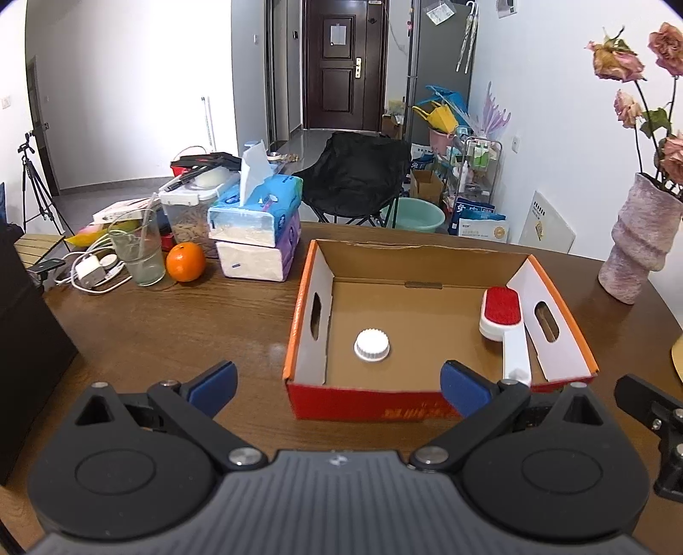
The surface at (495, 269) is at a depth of 44.5 centimeters.
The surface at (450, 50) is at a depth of 212.0 centimeters.
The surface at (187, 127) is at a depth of 236.6 centimeters.
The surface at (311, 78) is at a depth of 387.9 centimeters.
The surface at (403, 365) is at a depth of 35.8 centimeters.
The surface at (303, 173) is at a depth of 156.8 centimeters.
